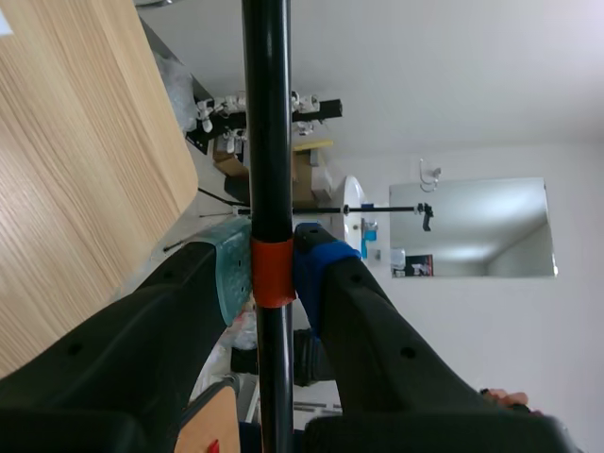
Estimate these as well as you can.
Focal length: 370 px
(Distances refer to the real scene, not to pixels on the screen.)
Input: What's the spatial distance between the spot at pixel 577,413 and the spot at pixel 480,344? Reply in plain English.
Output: 0.53 meters
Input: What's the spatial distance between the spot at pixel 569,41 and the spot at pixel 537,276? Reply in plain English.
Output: 1.22 meters
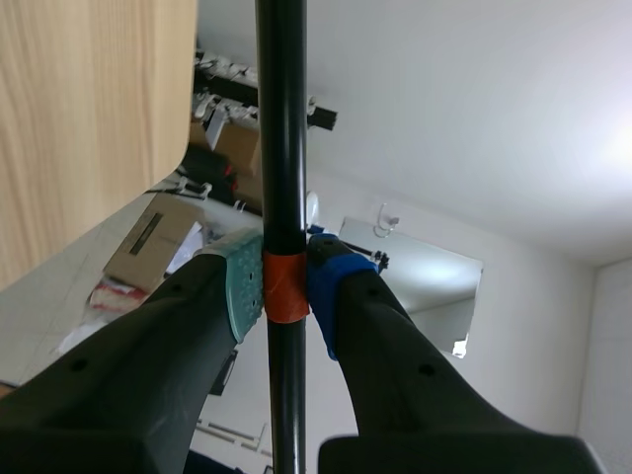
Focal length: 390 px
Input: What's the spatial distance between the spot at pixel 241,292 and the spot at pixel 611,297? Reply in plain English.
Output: 2.64 meters
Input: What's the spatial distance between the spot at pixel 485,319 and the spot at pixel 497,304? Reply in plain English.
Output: 0.12 meters
